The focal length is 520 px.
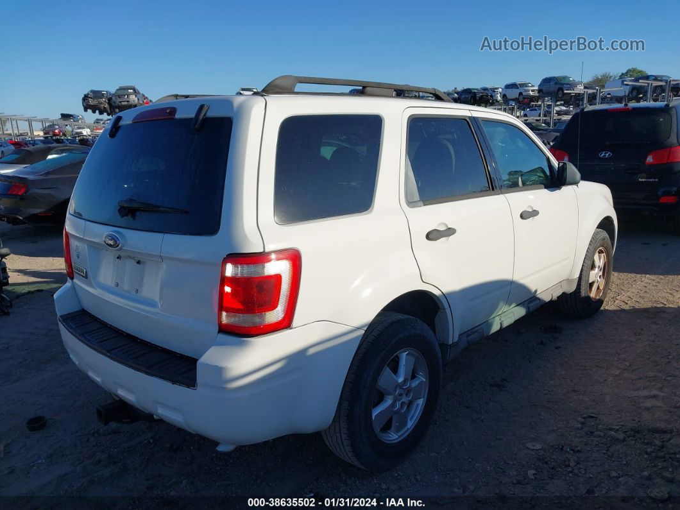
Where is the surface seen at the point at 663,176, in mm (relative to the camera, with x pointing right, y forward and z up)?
(4393, 7004, 1072)

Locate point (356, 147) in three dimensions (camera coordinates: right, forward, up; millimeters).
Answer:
(83, 2605, 541)

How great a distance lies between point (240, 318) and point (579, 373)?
9.09 ft

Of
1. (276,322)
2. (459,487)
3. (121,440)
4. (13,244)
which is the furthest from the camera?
(13,244)

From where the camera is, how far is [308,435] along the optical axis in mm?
3092

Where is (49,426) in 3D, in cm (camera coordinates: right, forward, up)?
(-181, 322, -107)

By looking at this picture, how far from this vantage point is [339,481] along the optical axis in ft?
8.78

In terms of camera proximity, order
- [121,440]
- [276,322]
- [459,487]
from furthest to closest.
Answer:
[121,440], [459,487], [276,322]

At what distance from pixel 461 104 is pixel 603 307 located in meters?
2.84

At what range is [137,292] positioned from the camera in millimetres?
2445

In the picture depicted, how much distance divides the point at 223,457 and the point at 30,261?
6.35 metres

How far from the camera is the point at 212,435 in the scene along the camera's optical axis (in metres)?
2.13

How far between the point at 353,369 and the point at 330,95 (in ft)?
4.47

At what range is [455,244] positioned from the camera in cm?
294

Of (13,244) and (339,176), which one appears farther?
(13,244)

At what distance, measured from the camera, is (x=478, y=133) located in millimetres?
3426

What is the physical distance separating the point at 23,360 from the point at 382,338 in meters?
3.23

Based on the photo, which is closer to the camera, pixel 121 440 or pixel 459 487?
pixel 459 487

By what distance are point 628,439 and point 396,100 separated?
2.31m

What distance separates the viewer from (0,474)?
110 inches

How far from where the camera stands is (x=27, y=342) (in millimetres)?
4504

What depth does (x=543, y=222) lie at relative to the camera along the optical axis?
3738mm

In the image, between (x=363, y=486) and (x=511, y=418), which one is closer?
(x=363, y=486)
